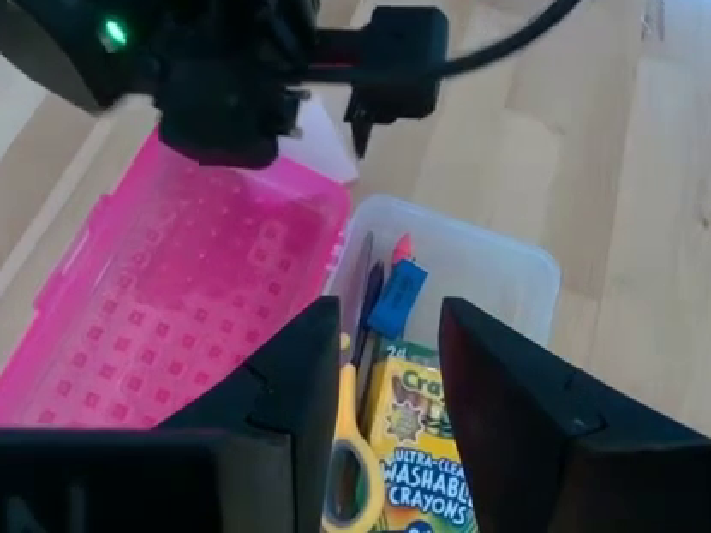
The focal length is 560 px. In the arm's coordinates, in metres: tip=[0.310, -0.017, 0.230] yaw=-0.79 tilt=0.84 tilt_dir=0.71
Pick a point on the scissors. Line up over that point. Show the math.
Scissors: at (348, 446)
Spot straight below the gripper: (328, 453)
Offset right in the picture ≈ 0.008 m
Offset up in the picture ≈ -0.001 m
Picture right, in the arm's axes = (cos(yaw), sin(yaw)) = (cos(-0.79), sin(-0.79)) = (0.704, -0.710)
Picture up, in the arm's axes = (-sin(yaw), cos(yaw)) = (0.710, 0.704)
Move = offset right * picture right + offset up * picture up = 0.008 * (0.704, -0.710) + (-0.001) * (0.710, 0.704) = (0.005, -0.006) m
Goal = tip + move = (0.310, -0.017) + (0.005, -0.006) = (0.315, -0.023) m
Length of the move = sqrt(0.005^2 + (-0.006)^2) = 0.008 m
Lined up to begin with (within 0.02 m)? 0.008 < 0.02, so yes
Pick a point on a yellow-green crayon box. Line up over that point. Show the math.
Yellow-green crayon box: at (429, 504)
Spot straight below the gripper: (328, 453)
Offset right in the picture ≈ 0.048 m
Offset up in the picture ≈ -0.028 m
Picture right, in the arm's axes = (cos(yaw), sin(yaw)) = (cos(-0.79), sin(-0.79)) = (0.704, -0.710)
Picture up, in the arm's axes = (-sin(yaw), cos(yaw)) = (0.710, 0.704)
Move = offset right * picture right + offset up * picture up = 0.048 * (0.704, -0.710) + (-0.028) * (0.710, 0.704) = (0.014, -0.054) m
Goal = tip + move = (0.310, -0.017) + (0.014, -0.054) = (0.324, -0.071) m
Length of the move = sqrt(0.014^2 + (-0.054)^2) = 0.056 m
Lined up to begin with (within 0.02 m)? 0.056 >= 0.02, so no
